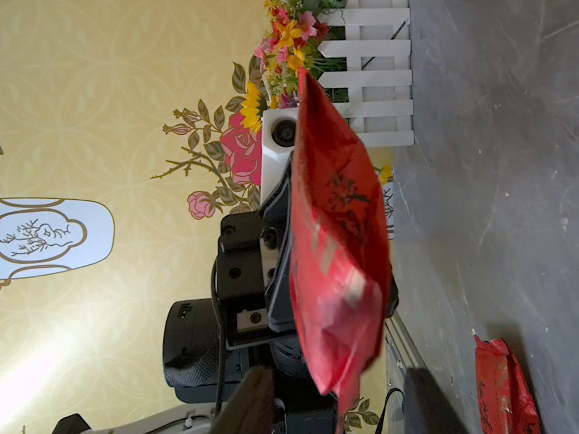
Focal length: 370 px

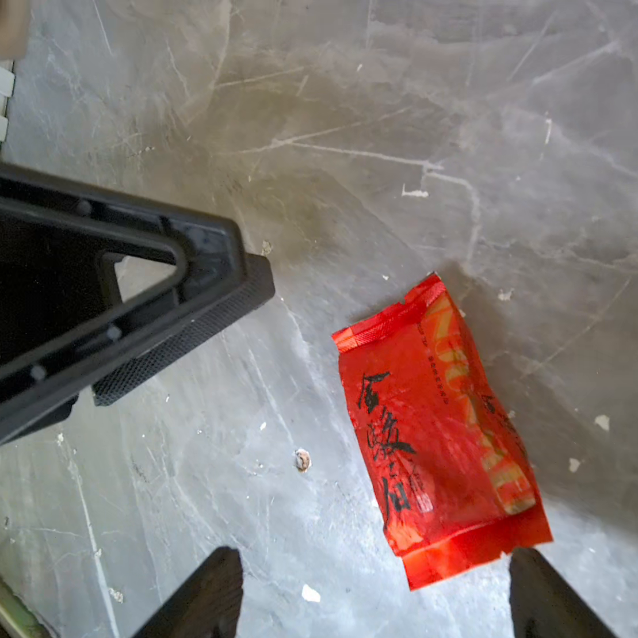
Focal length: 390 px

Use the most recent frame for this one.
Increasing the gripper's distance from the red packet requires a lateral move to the left.
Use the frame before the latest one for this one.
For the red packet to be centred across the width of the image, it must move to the left.
